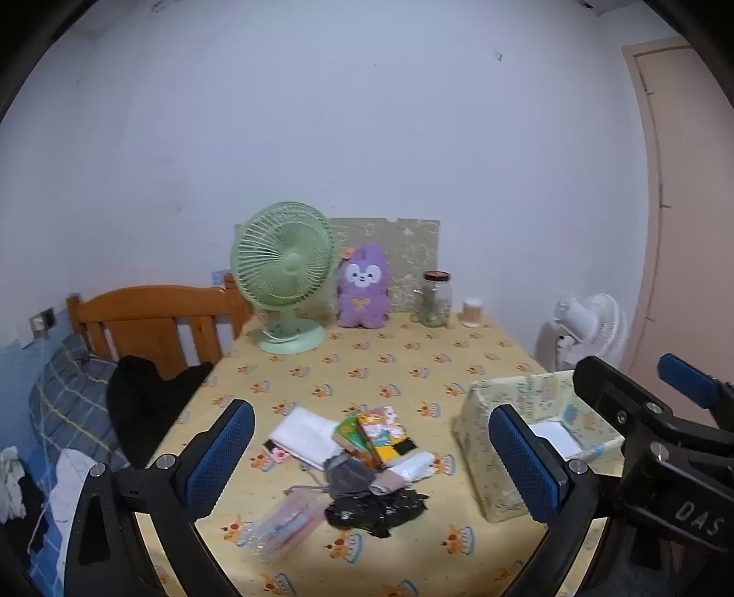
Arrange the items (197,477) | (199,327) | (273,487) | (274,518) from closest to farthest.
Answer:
(197,477) → (274,518) → (273,487) → (199,327)

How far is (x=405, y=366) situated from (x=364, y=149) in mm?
576

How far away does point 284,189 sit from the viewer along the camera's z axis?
0.695 meters

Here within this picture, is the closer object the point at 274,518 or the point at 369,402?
the point at 274,518

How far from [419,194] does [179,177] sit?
0.733 metres

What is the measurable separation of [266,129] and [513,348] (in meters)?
0.878

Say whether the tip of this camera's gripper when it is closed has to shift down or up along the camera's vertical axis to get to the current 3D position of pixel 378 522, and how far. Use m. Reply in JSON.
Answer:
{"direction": "down", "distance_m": 0.164}

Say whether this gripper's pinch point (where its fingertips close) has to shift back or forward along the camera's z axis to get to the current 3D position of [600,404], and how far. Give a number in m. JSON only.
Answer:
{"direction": "back", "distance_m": 0.051}

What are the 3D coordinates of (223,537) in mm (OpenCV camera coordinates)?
(-157, 231, 204)

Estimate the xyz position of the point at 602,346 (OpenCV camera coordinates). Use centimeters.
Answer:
(70.5, 7.6, 64.1)

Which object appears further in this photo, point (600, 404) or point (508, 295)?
point (508, 295)

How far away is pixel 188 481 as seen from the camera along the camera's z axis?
0.058 meters

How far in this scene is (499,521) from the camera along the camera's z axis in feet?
0.752

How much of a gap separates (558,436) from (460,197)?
67.1 cm

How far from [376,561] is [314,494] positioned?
0.362 feet

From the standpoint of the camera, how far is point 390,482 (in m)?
0.268

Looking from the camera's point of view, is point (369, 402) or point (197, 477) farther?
point (369, 402)

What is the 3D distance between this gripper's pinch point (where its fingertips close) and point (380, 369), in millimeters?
425

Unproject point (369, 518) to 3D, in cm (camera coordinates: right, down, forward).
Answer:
(0.0, 19.4, 23.0)

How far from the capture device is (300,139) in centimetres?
64.5

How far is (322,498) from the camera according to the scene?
275 mm

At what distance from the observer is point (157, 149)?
582 millimetres

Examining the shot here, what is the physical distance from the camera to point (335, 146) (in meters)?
0.663

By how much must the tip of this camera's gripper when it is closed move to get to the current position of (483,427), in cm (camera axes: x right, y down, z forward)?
(12.3, 8.0, 14.5)

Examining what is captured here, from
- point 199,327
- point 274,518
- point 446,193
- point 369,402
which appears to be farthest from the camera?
point 199,327

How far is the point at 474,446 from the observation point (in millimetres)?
294

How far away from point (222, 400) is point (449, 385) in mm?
410
